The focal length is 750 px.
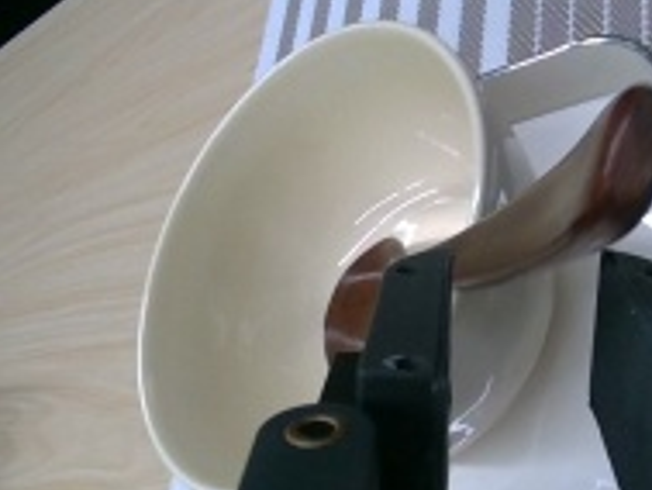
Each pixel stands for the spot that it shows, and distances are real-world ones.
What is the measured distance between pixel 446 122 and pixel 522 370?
6.8 cm

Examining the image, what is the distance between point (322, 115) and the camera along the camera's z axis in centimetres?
22.4

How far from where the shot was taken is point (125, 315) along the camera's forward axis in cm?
38.6

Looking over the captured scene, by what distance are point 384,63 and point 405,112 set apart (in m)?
0.016

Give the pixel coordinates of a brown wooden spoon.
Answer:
(567, 194)

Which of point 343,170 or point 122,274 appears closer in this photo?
point 343,170

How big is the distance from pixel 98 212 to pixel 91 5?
8.91 inches

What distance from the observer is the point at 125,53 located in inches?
20.43

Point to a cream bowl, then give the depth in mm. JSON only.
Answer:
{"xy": [308, 222], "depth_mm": 242}

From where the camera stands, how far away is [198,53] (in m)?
0.436

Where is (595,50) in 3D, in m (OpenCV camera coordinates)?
(0.076, -0.055, 0.203)

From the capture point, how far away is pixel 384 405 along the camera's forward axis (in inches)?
2.92

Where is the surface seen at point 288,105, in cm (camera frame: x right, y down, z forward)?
(-1.0, -4.1, 22.5)

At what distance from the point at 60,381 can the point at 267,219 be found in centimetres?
22.5

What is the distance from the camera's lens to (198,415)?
21.1 centimetres

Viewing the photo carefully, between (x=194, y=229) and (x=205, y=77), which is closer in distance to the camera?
(x=194, y=229)

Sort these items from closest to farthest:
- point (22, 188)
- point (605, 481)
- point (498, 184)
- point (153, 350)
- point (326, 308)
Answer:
point (498, 184)
point (605, 481)
point (153, 350)
point (326, 308)
point (22, 188)

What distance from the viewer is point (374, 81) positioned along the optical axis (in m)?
0.206

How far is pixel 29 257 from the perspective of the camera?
510mm
